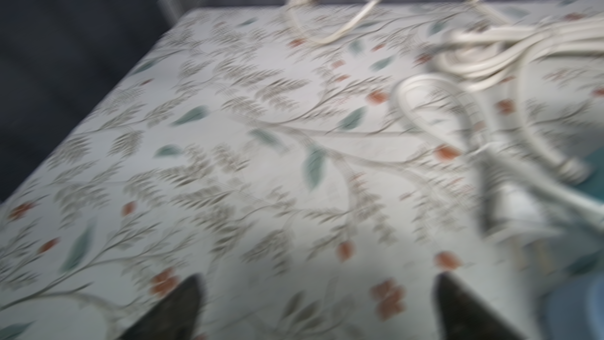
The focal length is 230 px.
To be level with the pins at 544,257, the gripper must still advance 2.1cm.
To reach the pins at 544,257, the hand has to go right.
